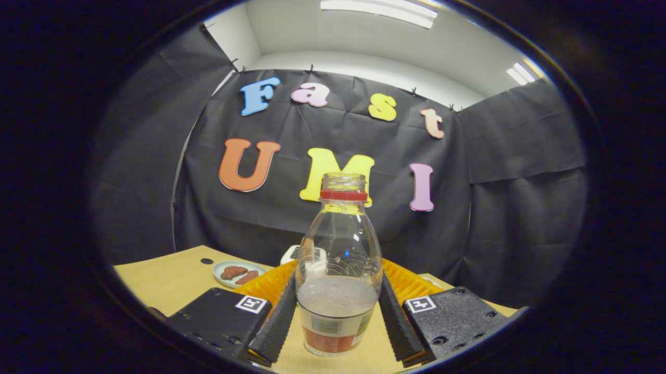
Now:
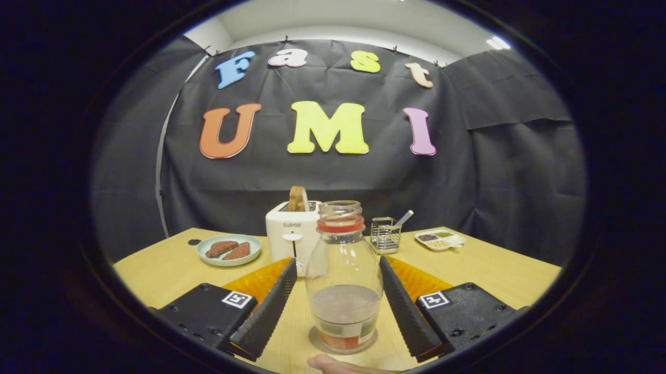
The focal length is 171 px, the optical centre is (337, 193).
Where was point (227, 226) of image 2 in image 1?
[238, 252]
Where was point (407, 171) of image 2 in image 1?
[403, 225]
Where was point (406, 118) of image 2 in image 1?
[411, 174]
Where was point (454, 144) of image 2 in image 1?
[453, 199]
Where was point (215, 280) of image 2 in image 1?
hidden
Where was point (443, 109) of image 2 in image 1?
[449, 162]
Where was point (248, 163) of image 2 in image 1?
[263, 200]
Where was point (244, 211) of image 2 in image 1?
[255, 243]
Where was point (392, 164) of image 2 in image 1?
[390, 217]
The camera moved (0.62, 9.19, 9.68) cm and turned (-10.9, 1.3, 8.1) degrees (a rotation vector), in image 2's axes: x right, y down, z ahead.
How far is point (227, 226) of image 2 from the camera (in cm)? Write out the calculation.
In image 1: (238, 252)
Lens distortion: too large to triangulate
Estimated depth ≈ 59.4 cm
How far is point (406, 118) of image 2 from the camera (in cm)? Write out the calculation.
In image 1: (411, 174)
Lens distortion: too large to triangulate
Estimated depth ≈ 72.8 cm
